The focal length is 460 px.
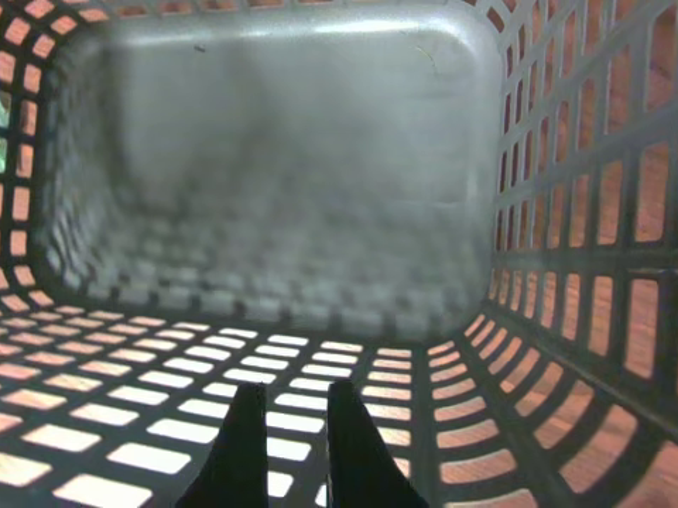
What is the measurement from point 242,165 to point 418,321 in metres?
0.170

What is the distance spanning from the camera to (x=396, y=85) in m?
0.318

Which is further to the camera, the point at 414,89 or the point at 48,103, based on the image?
the point at 48,103

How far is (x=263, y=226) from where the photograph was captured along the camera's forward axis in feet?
1.099

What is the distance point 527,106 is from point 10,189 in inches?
14.58

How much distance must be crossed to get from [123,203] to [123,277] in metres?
0.059

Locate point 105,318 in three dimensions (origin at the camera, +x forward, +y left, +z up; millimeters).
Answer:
(325, 173, -48)

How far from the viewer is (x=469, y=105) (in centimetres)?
30.8

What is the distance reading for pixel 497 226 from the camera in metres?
0.296

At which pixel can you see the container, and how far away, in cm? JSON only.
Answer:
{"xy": [277, 168], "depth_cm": 33.4}

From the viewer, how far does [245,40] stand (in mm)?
339

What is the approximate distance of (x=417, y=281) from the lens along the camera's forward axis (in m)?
0.314

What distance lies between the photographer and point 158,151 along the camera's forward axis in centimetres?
35.2

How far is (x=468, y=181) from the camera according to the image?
309mm

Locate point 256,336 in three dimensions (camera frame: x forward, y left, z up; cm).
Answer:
(31.4, 5.8, -5.7)

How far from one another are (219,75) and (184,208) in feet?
0.345

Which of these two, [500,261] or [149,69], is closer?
[500,261]

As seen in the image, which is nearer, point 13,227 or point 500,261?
point 500,261
